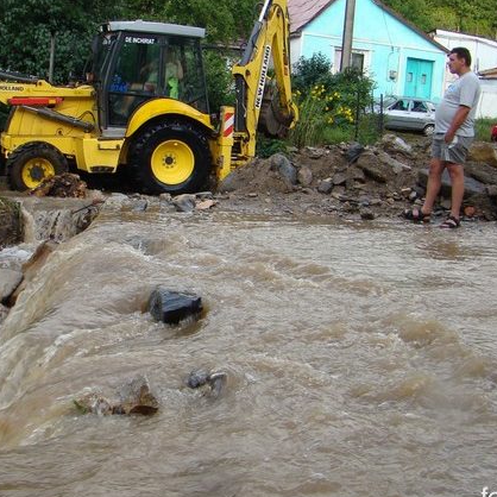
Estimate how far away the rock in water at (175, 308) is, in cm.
569.5
